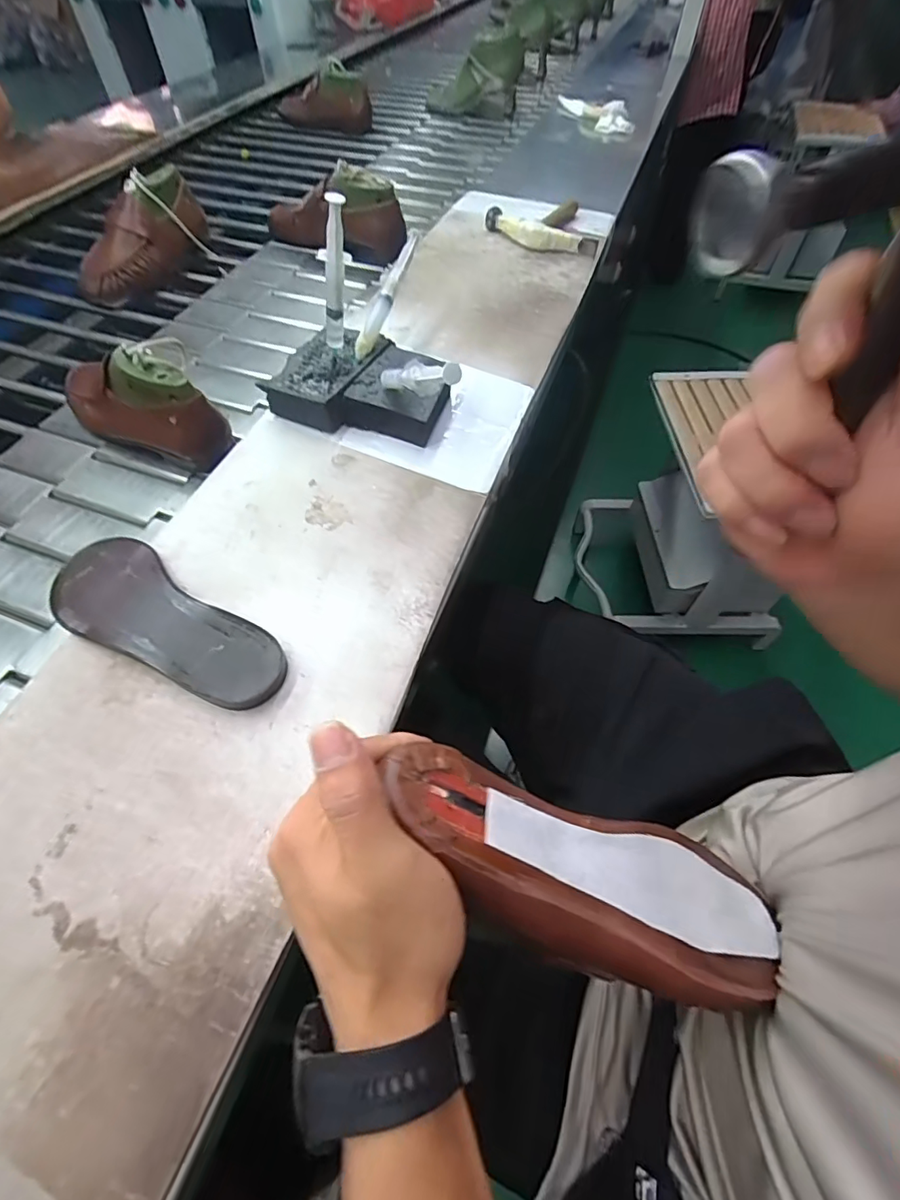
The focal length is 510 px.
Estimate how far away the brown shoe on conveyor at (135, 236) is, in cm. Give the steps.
Opposite edges: (80, 290), (193, 194)
Real size ≈ 22.5 cm
Size in the image = √((193 - 80)² + (290 - 194)²) = 148 px
Distance from the camera = focal length × real size / size in the image = 510 × 22.5 / 148 = 77.5 cm
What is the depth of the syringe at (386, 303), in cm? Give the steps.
Opposite edges: (413, 230), (357, 359)
Real size ≈ 14.5 cm
Size in the image = √((413 - 357)² + (359 - 230)²) = 141 px
Distance from the camera = focal length × real size / size in the image = 510 × 14.5 / 141 = 52.4 cm
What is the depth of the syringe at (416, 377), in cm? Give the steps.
Opposite edges: (380, 375), (461, 379)
Real size ≈ 6.8 cm
Size in the image = √((461 - 380)² + (379 - 375)²) = 81 px
Distance from the camera = focal length × real size / size in the image = 510 × 6.8 / 81 = 42.8 cm
